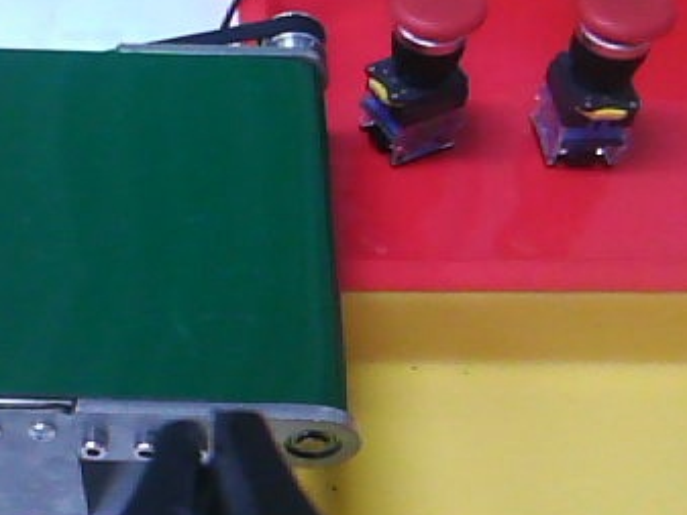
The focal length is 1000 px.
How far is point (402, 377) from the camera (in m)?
0.363
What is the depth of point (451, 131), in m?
0.427
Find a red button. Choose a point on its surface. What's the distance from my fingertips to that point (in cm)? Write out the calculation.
Where the fingertips would meet: pixel (229, 497), depth: about 11.7 cm
Red button: pixel (439, 7), depth: about 38.1 cm
Forward = object depth - fingertip depth = 38.1 - 11.7 = 26.4 cm
Right of the fingertips: about 8.6 cm
Down from the fingertips: about -11.4 cm
Total distance = sqrt(forward^2 + right^2 + down^2) = sqrt(26.4^2 + 8.6^2 + (-11.4)^2) = 30.0 cm
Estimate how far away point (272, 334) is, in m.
0.294
